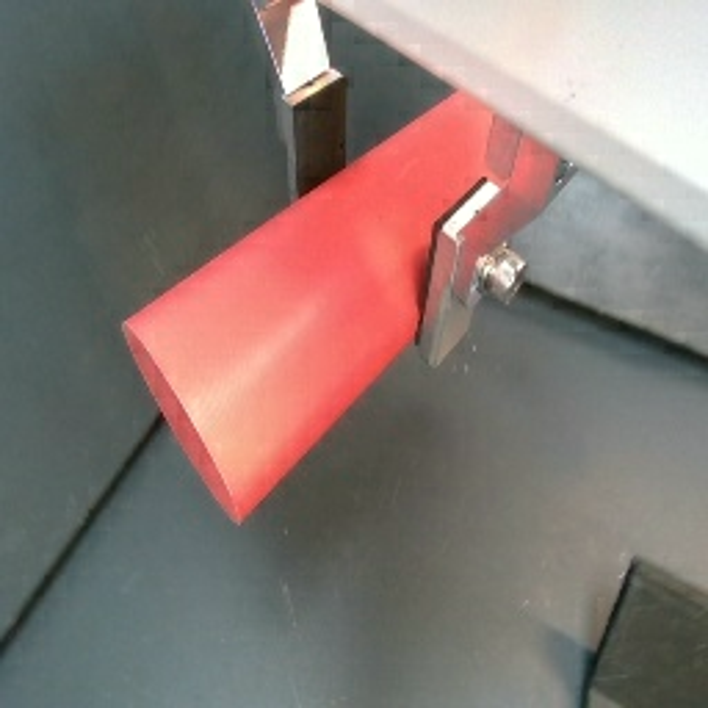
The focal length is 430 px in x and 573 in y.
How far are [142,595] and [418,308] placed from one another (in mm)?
146

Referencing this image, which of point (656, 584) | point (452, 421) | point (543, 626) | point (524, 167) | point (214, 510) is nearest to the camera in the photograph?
point (524, 167)

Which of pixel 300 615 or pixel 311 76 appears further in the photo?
pixel 300 615

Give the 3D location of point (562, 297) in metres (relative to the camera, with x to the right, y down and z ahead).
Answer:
(0.127, -0.026, 0.252)

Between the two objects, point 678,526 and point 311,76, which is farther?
point 678,526

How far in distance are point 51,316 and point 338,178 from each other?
13.6 centimetres

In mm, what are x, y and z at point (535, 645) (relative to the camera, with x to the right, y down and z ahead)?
(76, 87, 172)

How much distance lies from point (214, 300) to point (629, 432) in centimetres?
21.0

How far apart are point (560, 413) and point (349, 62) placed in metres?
0.207

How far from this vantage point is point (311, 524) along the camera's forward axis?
19.6 centimetres

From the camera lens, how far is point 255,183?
0.884ft

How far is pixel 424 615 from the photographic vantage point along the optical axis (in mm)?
178

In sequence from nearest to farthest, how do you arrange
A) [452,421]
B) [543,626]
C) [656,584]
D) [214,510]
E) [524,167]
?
[524,167], [656,584], [543,626], [214,510], [452,421]

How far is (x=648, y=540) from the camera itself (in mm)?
192

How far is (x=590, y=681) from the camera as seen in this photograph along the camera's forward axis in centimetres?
16.1

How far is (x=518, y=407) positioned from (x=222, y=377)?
0.169 metres

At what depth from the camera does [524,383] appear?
0.234 metres

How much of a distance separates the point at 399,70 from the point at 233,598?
0.804 ft

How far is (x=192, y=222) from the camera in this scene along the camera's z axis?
9.36 inches

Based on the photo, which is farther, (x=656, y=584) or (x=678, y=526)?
(x=678, y=526)

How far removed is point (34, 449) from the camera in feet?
0.590

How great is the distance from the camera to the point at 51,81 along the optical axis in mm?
197

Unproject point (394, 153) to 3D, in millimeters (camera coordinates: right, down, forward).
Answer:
(18, -56, 159)
